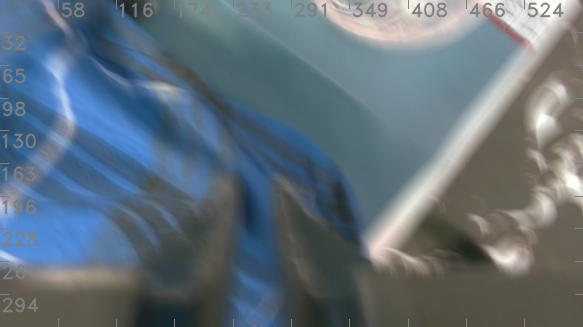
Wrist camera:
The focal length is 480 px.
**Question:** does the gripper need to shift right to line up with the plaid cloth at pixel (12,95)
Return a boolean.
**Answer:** False

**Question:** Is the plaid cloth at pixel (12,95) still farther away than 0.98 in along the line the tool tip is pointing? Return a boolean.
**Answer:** True

